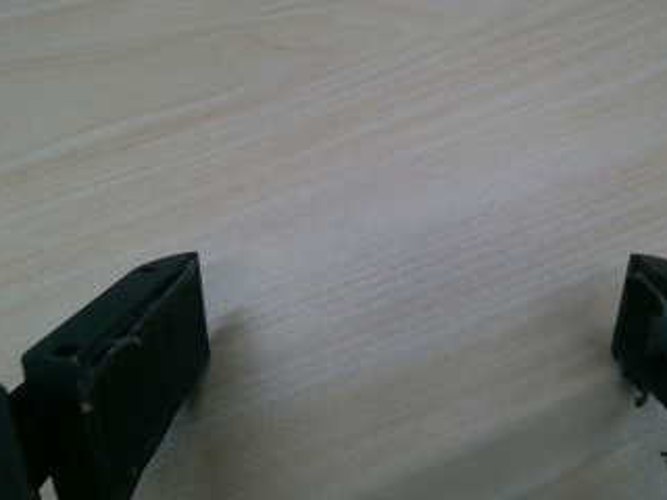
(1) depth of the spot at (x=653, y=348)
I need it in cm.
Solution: 7.3 cm.
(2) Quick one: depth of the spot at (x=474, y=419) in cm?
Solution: 9.2 cm.
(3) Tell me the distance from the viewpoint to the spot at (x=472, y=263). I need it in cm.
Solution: 10.7 cm.
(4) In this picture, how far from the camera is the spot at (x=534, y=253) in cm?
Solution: 10.7 cm.
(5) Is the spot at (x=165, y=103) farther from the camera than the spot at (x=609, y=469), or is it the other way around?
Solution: The spot at (x=165, y=103).
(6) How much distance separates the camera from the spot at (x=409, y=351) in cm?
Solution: 9.9 cm.
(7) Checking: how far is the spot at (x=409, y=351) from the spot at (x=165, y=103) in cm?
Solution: 10.2 cm.
